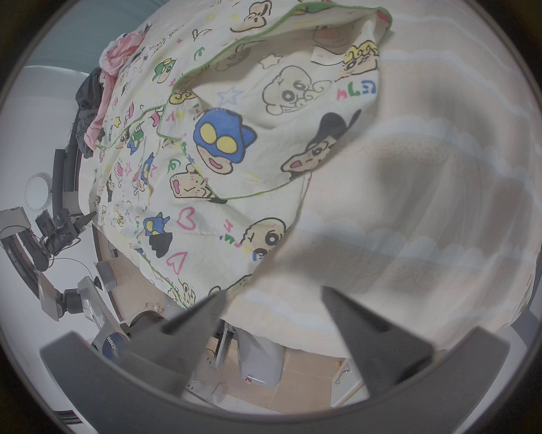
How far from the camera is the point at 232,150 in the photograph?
0.251ft

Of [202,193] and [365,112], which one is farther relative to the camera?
[202,193]

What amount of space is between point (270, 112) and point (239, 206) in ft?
0.231

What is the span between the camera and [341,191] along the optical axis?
0.088 m

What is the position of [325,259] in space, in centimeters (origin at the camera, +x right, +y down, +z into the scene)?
(3.8, 2.9, 9.7)

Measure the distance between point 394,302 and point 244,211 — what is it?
0.446 ft

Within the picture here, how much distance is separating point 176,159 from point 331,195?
137 millimetres

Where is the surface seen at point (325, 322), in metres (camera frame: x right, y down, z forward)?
(0.046, 0.089, 0.103)

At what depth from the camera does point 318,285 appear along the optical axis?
0.101 m

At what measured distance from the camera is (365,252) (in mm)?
85

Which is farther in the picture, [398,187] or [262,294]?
[262,294]

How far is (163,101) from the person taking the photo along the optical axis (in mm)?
127

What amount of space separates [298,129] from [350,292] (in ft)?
0.366

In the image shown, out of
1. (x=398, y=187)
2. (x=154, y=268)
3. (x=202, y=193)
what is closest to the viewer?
(x=398, y=187)

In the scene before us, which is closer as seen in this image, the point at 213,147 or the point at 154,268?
the point at 213,147

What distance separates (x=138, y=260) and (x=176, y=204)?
0.584 ft

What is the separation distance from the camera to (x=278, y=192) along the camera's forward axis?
10.0 cm

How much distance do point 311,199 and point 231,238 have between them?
6.6 cm

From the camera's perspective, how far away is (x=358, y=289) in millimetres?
89

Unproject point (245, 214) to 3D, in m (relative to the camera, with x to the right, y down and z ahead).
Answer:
(-0.019, -0.002, 0.106)

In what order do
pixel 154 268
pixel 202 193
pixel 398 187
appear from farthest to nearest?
1. pixel 154 268
2. pixel 202 193
3. pixel 398 187

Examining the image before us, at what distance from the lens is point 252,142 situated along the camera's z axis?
0.228ft

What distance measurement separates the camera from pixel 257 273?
0.119m
